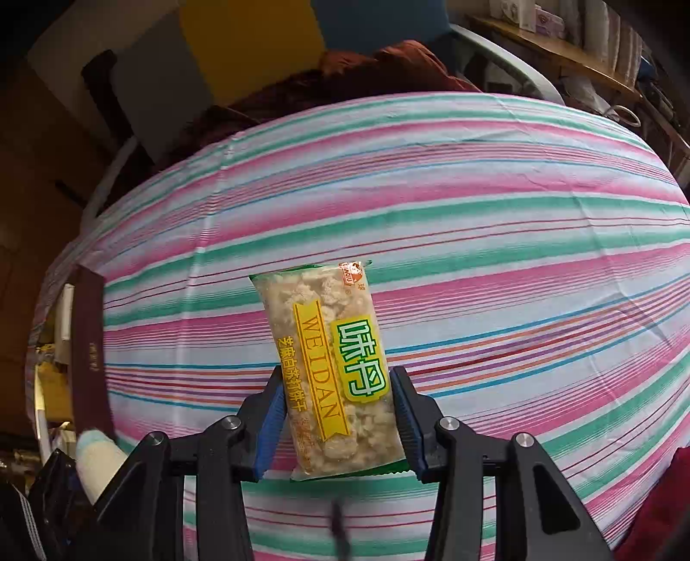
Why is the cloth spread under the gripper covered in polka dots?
The cloth doesn't have polka dots; it has pink, green, blue and white stripes.
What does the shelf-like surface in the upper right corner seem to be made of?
Light brown wood
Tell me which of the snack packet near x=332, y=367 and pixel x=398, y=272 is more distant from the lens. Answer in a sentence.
Of the pair the snack packet near x=332, y=367 and pixel x=398, y=272, the one farther out is pixel x=398, y=272.
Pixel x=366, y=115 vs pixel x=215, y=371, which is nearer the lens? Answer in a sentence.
Of the two, pixel x=366, y=115 and pixel x=215, y=371, the one nearest the camera is pixel x=215, y=371.
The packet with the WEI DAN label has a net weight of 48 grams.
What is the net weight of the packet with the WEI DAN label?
Its net weight is 48 grams.
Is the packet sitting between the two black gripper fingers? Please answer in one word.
Yes
